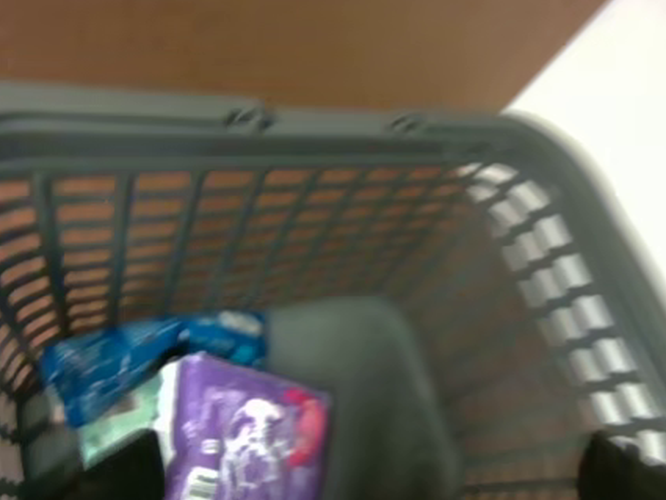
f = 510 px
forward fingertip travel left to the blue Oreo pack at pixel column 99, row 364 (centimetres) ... 22
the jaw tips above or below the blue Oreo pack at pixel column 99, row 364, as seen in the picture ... below
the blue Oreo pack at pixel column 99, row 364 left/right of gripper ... left
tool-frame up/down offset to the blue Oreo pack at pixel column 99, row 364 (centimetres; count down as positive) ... 13
